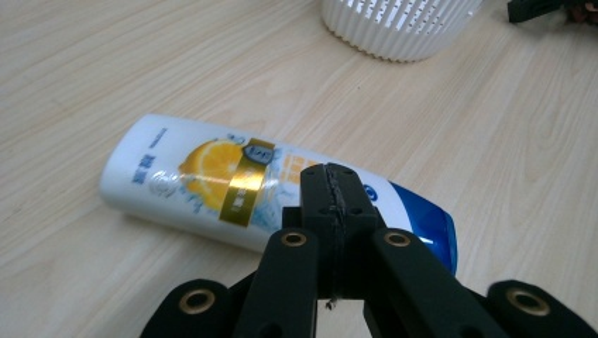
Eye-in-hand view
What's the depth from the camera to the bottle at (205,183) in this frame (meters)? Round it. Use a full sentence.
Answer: The bottle at (205,183) has a depth from the camera of 0.14 m.
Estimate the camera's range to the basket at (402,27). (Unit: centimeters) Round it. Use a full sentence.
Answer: From where the picture was taken, the basket at (402,27) is about 22 cm away.
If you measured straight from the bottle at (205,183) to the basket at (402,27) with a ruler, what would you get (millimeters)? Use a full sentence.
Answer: The 3D distance between the bottle at (205,183) and the basket at (402,27) comes to 184 mm.
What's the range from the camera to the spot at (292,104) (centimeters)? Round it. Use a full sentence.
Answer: Measured from the camera, the spot at (292,104) is 21 cm away.
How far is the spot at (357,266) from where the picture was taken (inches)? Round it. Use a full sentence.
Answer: From the viewpoint of this photo, the spot at (357,266) is 3 in away.
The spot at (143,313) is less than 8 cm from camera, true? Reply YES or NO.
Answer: NO.
